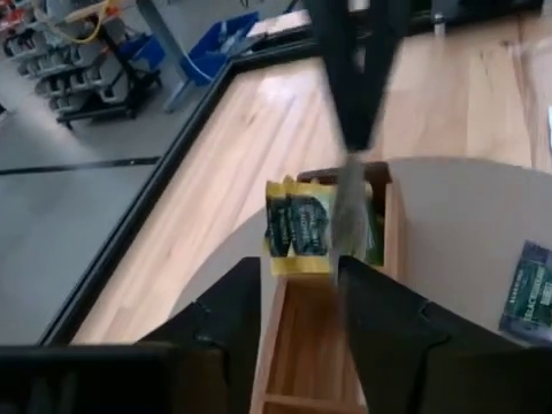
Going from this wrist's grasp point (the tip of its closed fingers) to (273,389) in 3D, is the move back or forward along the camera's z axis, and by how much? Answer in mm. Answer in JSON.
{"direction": "forward", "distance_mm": 104}

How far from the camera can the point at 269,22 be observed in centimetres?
68.3

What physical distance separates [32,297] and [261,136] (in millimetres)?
1910

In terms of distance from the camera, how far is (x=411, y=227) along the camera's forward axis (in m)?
0.297

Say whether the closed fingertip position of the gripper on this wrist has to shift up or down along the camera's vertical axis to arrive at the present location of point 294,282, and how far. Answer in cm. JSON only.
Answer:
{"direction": "down", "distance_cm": 3.0}

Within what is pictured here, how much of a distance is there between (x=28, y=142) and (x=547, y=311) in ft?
13.410

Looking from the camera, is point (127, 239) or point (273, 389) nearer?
point (273, 389)

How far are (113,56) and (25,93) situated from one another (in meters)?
2.382

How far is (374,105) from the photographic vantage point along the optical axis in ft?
0.397

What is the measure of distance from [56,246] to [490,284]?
228.1 cm

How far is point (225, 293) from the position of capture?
79 mm

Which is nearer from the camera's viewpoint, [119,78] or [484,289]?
[484,289]

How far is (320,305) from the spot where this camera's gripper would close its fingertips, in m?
0.164

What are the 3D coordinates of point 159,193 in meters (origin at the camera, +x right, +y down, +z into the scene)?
(-0.147, -0.017, 0.464)

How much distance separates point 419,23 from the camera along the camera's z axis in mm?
471

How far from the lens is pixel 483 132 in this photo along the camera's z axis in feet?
1.094

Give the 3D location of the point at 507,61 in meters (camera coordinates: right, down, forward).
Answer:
(0.235, -0.148, 0.382)

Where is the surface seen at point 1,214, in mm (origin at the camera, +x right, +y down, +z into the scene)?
(-1967, 53, 2595)

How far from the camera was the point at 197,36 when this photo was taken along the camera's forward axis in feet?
10.170

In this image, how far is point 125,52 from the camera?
117.22 inches

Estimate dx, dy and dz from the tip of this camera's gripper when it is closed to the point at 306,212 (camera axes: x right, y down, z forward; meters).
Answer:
(0.013, -0.017, 0.144)

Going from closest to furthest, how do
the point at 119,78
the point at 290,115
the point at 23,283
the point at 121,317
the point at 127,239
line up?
the point at 121,317
the point at 127,239
the point at 290,115
the point at 23,283
the point at 119,78

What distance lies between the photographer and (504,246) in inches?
10.17

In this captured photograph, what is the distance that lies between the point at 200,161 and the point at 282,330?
301mm

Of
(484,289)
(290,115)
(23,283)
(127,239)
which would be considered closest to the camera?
(484,289)

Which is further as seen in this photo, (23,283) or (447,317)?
(23,283)

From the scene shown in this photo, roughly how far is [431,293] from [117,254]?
0.323 meters
